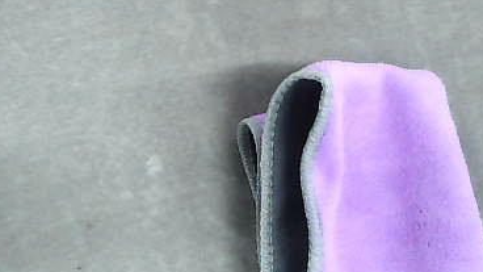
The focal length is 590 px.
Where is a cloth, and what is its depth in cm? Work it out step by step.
Location: (376, 256)
Edge pixels: (257, 231), (469, 176)
Span in the image = √((469 − 257)² + (231 − 176)²) = 219 px
True span ≈ 11.0 cm
Depth = focal length × true span ÷ span in the image = 590 × 11.0 ÷ 219 = 29.6 cm
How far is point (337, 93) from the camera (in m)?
0.262
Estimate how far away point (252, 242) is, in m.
0.296
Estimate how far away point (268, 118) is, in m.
0.275
